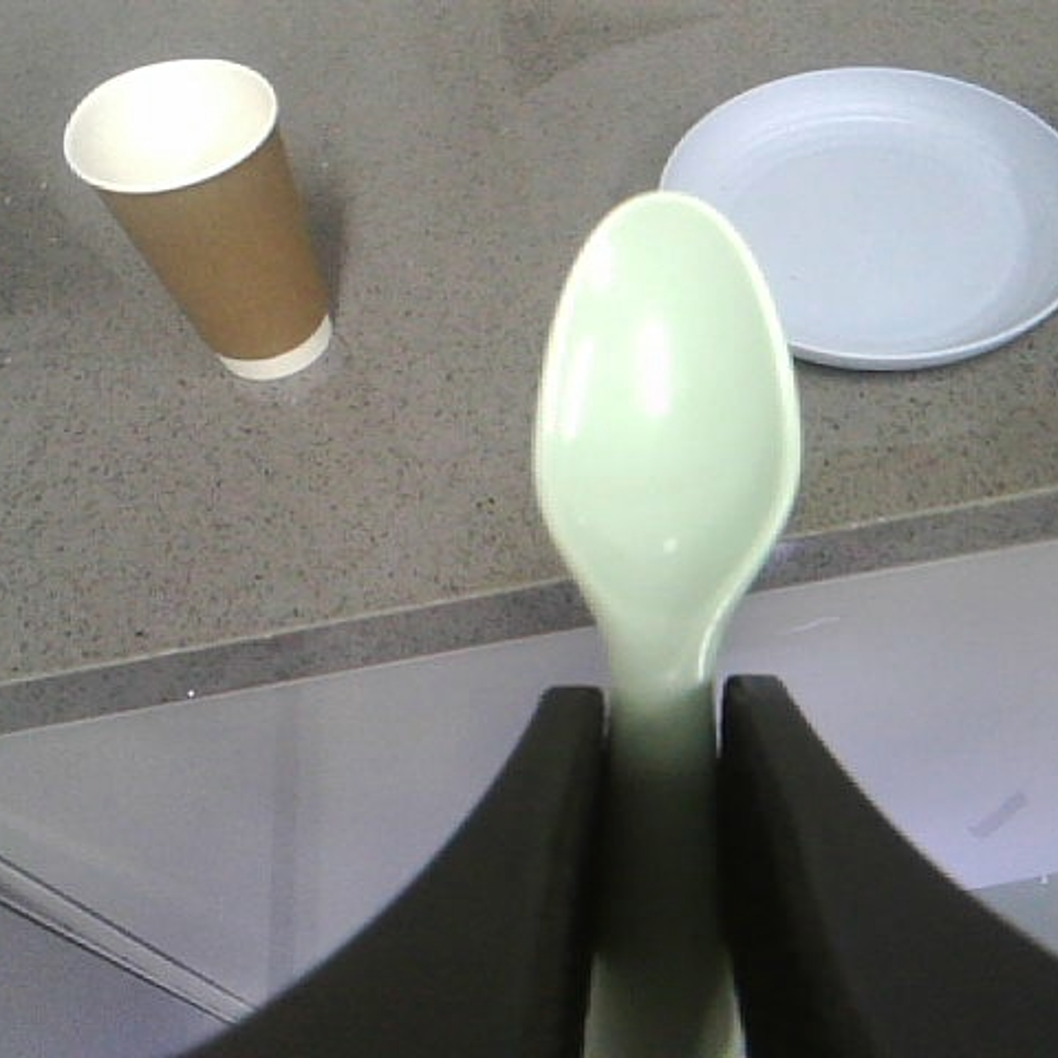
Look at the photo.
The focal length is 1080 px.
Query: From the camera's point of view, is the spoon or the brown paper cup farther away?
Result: The brown paper cup.
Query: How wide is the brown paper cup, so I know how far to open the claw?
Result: Around 3.0 in.
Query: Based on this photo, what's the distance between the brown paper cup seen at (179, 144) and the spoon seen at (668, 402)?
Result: Around 17.4 in.
